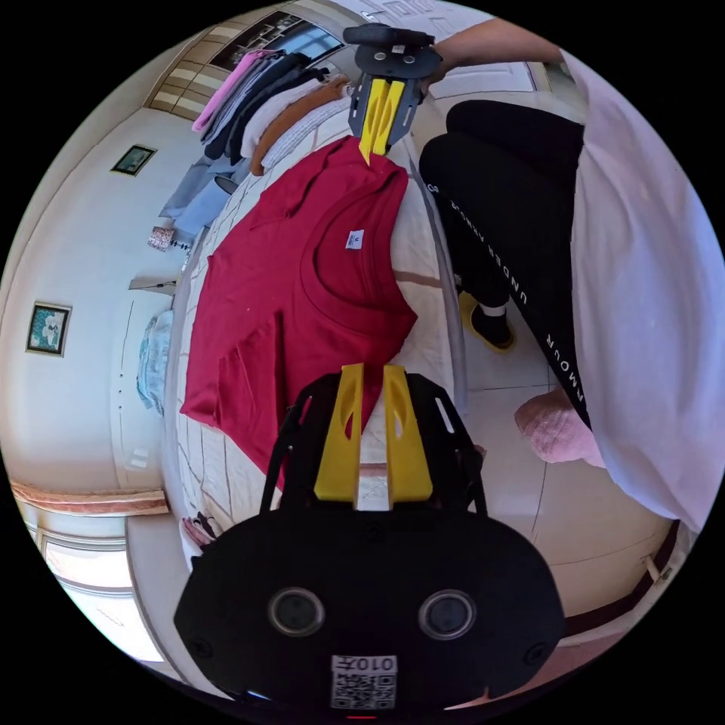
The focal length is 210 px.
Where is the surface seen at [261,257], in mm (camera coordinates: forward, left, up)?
(333, 193, 209)

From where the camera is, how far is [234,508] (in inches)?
12.42

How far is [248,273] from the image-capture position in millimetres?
352

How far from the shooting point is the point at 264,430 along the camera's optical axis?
25.6 cm

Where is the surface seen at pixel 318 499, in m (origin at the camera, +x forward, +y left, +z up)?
(0.062, 0.016, -0.043)

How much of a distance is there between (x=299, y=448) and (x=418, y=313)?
7.29 inches

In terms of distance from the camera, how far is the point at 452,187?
22.4 centimetres

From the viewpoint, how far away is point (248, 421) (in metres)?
0.278

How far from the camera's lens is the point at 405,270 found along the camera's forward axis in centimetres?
22.2

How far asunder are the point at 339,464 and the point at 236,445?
32.7cm

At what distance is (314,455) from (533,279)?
0.847 ft

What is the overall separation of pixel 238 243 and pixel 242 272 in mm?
140

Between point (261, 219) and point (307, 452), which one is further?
point (261, 219)

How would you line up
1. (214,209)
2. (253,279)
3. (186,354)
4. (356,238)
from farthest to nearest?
(214,209), (186,354), (253,279), (356,238)

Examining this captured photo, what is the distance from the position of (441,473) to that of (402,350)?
6.18 inches

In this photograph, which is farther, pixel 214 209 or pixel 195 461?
pixel 214 209

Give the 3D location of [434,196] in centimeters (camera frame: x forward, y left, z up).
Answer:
(26.9, -11.5, 28.6)

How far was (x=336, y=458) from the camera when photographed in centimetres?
7.3

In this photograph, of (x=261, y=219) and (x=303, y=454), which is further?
(x=261, y=219)

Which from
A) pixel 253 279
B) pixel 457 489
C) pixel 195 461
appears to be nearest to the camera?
pixel 457 489

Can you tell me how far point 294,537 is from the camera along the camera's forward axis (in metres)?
0.044

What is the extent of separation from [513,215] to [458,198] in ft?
0.330

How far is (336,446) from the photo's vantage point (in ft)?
0.253
